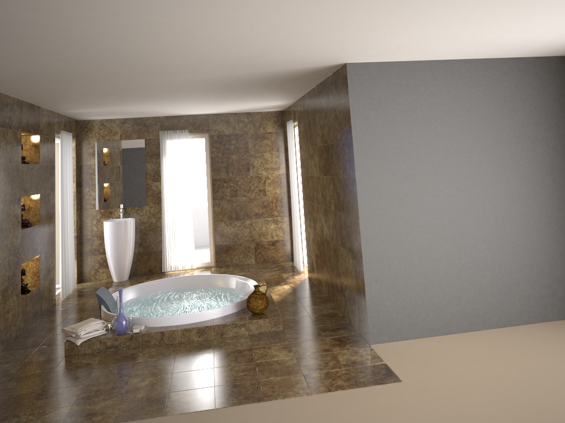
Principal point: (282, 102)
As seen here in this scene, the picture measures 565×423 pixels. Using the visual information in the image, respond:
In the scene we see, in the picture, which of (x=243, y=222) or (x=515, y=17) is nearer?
(x=515, y=17)

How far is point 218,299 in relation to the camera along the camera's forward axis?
559 centimetres

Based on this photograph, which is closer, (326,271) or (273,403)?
(273,403)

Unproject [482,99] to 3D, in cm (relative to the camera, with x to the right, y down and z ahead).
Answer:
(193, -2, 460)

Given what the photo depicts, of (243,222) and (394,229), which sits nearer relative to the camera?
(394,229)

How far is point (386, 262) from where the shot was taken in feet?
13.9

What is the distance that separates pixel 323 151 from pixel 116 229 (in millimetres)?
3628

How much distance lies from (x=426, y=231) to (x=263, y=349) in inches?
70.4

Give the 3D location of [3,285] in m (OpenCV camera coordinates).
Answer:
(-2.73, 1.79, 4.67)

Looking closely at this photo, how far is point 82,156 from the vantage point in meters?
7.59

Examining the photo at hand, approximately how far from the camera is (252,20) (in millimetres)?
2937

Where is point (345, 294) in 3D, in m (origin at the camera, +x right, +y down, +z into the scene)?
(0.64, 1.96, 4.84)

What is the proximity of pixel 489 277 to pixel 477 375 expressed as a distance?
1.11 m

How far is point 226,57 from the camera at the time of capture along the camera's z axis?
3.89 metres

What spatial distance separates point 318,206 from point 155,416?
122 inches

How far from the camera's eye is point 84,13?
262cm

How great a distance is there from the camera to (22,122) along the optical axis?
5.32 meters

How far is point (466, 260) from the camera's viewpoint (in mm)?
4361

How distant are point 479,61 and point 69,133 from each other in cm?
560

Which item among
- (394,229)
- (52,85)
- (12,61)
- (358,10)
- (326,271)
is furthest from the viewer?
(326,271)

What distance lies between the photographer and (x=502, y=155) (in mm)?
4552

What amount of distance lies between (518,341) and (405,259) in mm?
1099

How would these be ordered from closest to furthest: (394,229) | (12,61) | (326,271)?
(12,61)
(394,229)
(326,271)
